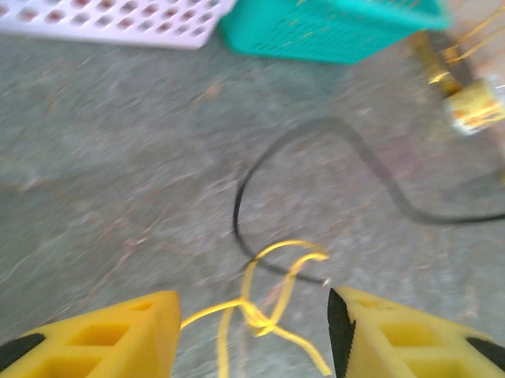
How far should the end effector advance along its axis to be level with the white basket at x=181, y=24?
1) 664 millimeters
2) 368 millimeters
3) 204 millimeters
3
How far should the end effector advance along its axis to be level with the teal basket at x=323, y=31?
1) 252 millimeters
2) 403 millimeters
1
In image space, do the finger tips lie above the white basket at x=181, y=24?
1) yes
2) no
2
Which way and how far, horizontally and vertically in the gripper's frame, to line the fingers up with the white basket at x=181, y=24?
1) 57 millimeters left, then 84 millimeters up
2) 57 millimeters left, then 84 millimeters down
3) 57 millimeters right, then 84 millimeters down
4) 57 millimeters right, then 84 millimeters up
1
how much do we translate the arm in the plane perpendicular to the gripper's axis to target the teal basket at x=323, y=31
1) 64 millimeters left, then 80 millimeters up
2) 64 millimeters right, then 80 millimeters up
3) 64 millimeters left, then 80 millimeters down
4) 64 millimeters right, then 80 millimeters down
2
